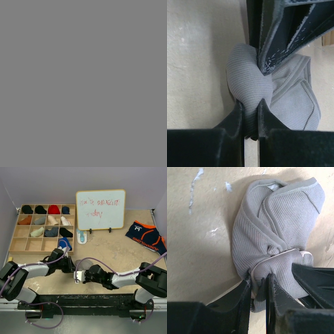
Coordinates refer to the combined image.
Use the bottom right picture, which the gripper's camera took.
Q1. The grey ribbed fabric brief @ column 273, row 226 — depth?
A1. 5.7 inches.

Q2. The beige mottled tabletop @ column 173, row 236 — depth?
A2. 4.1 inches.

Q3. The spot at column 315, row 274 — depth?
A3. 6.2 inches.

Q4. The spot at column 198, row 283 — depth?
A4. 5.0 inches.

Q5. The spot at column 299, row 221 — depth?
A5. 6.1 inches.

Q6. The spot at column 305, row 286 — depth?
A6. 5.8 inches.

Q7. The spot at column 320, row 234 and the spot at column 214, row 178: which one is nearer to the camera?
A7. The spot at column 214, row 178.

